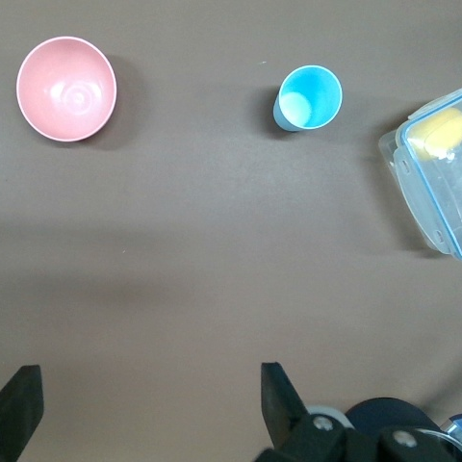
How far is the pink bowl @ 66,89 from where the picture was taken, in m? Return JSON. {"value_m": 0.530}
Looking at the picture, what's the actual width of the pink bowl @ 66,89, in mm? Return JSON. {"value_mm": 132}
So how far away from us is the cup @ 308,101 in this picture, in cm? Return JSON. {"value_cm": 53.2}
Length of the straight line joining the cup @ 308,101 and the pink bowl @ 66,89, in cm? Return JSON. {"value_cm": 34.7}
